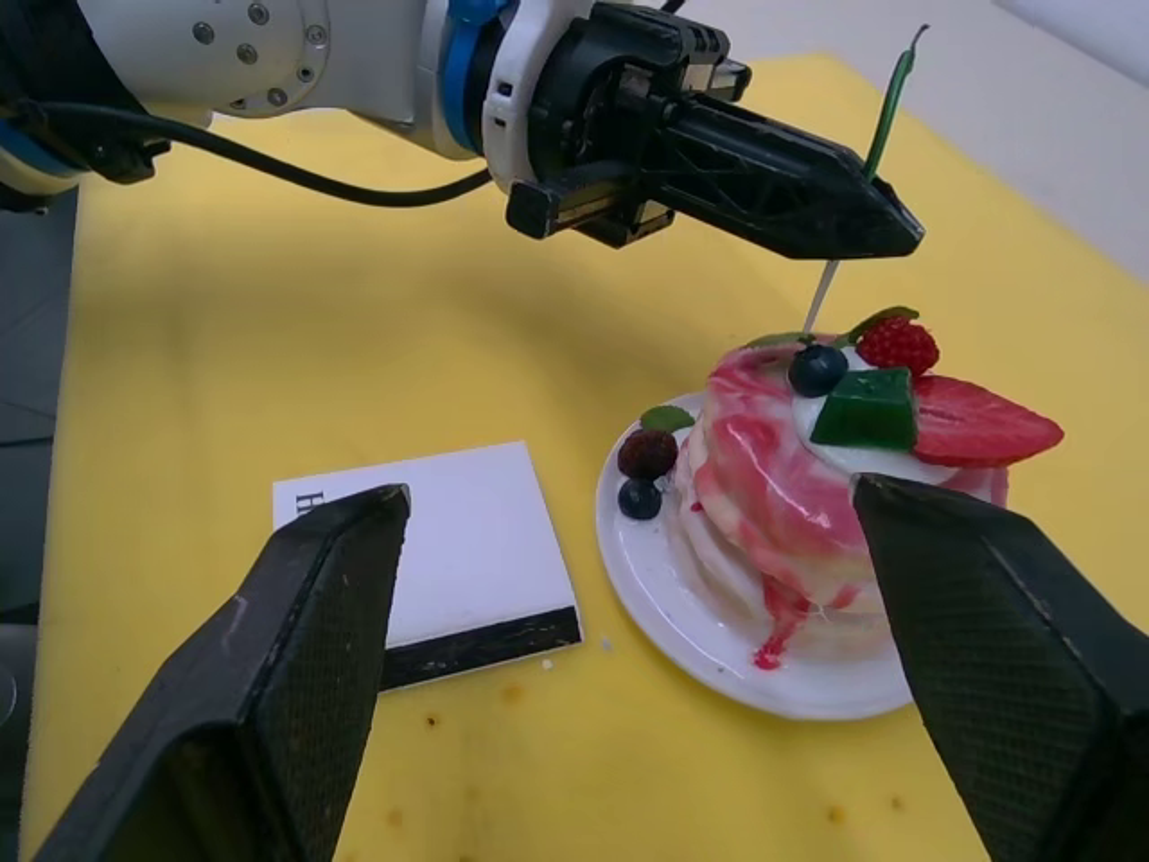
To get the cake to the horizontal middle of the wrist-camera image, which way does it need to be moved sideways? left
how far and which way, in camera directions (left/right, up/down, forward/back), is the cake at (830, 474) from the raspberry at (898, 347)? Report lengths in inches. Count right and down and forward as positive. -0.8, +1.2, -0.3
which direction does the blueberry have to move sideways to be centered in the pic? left
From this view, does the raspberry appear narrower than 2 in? Yes.
